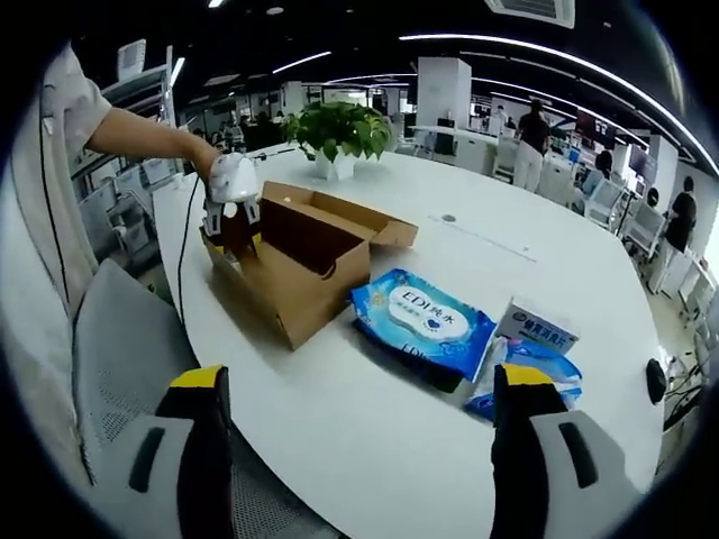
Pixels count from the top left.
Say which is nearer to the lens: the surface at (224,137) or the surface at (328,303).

surface at (328,303)

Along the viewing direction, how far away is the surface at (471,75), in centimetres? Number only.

394

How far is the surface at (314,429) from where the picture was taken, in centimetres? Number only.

20

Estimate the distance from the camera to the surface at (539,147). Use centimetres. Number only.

175

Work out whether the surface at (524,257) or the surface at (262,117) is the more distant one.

surface at (262,117)

